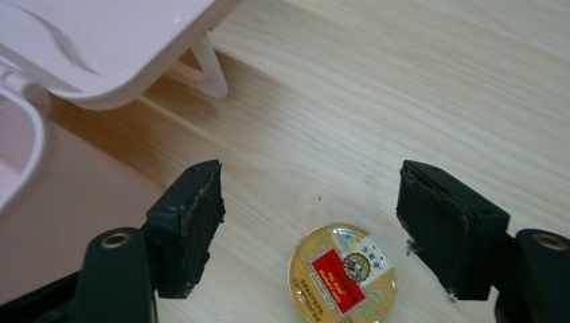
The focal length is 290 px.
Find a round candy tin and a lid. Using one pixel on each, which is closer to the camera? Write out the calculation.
Round candy tin: at (340, 265), depth ≈ 19.0 cm
Lid: at (93, 49), depth ≈ 16.9 cm
Comparison: 16.9 < 19.0
Answer: lid
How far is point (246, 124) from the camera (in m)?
0.253
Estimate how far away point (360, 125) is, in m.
0.247
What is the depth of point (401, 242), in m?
0.215
